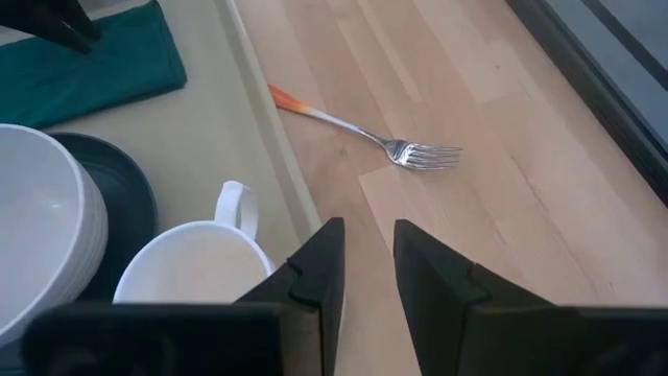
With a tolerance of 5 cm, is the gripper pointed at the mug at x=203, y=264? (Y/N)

N.

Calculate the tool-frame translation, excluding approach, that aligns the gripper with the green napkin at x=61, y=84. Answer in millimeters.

288 mm left, 35 mm up.

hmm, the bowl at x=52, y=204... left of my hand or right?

Left.

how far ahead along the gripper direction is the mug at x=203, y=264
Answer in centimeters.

Around 7.2 cm.

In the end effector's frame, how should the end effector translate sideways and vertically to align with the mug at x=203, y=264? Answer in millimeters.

87 mm left, 55 mm down.

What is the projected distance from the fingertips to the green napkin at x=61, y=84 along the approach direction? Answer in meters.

Around 0.258 m.

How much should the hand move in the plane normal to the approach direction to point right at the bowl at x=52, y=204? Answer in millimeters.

239 mm left, 52 mm down.

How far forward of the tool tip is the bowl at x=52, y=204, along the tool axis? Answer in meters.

Around 0.153 m.

